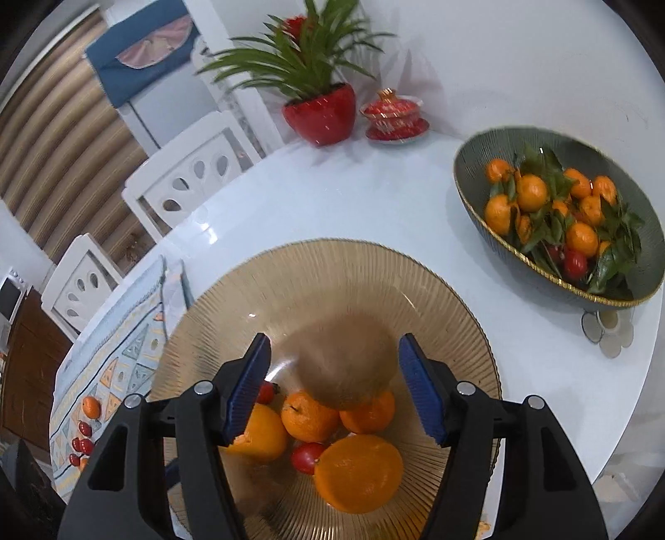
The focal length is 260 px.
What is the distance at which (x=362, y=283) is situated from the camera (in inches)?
8.11

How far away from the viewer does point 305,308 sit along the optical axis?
0.232m

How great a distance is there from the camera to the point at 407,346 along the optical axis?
0.341 feet

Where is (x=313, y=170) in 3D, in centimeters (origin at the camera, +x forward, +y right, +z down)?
(44.5, -3.6, -19.2)

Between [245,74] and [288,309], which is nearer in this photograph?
[288,309]

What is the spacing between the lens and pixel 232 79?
1.700ft

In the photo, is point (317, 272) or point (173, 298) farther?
point (173, 298)

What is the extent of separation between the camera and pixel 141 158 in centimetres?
119.8

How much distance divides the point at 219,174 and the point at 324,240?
21.64 inches

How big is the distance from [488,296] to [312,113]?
42.0 centimetres

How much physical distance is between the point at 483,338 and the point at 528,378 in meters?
0.096

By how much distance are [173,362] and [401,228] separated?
0.285 meters

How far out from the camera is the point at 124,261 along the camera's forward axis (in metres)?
1.465

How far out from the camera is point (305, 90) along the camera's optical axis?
1.301 feet

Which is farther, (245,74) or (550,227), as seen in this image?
(245,74)

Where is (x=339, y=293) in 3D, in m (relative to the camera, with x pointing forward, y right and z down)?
(0.219, 0.006, 0.016)

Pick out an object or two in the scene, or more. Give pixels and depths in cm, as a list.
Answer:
- green bowl (470, 166): 23.3 cm

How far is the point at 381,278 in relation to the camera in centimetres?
19.4
